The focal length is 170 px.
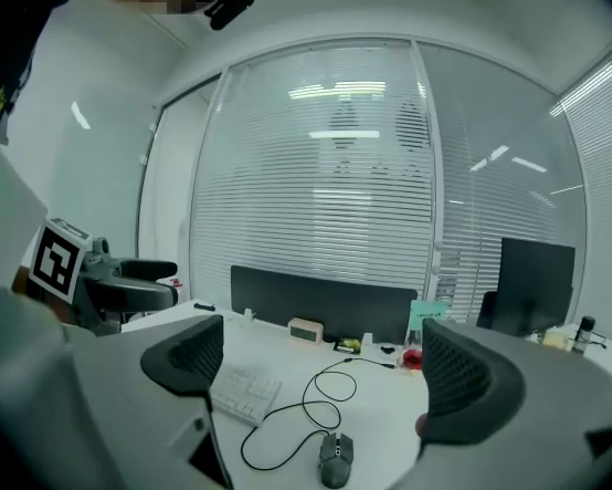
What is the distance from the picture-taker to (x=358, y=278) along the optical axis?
66.7cm

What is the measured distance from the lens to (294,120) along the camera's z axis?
2.452 feet

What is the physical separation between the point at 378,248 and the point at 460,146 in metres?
0.614

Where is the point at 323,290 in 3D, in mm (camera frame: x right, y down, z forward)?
(67, 182, 658)

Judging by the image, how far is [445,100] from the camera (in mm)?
497

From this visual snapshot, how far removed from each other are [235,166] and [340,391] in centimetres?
109.4

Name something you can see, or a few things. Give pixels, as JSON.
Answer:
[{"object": "mouse", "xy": [336, 460]}]

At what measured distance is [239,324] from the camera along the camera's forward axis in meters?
0.714

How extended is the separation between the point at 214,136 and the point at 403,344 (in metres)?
1.545

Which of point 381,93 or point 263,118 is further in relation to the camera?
point 263,118

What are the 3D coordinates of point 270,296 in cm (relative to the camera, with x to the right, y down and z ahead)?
(-16.2, 23.3, 73.5)

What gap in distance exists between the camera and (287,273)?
707 millimetres

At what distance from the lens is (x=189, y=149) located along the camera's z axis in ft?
4.329

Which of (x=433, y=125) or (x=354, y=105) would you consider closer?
(x=433, y=125)

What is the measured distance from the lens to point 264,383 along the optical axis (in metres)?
0.386

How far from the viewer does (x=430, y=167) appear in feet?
1.840

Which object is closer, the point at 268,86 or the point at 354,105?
the point at 354,105

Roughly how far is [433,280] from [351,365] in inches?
17.54
